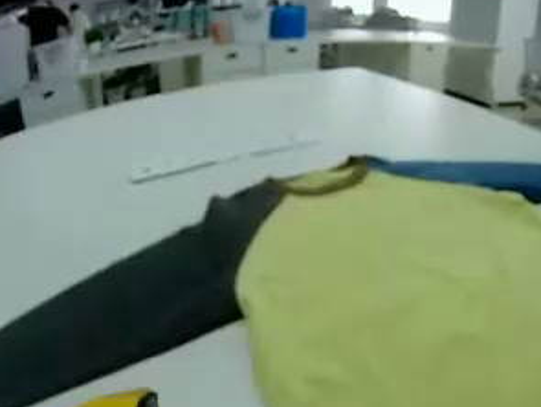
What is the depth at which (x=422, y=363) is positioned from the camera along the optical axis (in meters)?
0.217

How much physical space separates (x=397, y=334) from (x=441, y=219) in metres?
0.172

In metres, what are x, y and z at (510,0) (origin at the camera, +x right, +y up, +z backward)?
(2.325, 2.233, -3.120)

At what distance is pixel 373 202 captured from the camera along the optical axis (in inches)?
16.25

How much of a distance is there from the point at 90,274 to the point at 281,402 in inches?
9.22

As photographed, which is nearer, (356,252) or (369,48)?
(356,252)

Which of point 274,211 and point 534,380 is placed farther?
point 274,211

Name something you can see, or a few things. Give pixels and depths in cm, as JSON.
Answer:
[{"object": "wide white table", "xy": [57, 204], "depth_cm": 50.2}]

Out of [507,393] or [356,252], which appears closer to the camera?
[507,393]

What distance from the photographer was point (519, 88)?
280.0 cm

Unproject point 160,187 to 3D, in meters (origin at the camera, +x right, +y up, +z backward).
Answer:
(-0.147, 0.022, -0.500)

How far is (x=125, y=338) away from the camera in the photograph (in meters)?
0.271

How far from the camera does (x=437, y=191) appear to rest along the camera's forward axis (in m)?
0.423

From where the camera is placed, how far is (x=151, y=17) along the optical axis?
5423mm

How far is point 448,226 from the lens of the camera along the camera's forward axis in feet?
1.174

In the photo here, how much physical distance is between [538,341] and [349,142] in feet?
1.413

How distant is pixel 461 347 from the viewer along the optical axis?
0.731 ft

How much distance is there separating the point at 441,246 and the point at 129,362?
281 mm
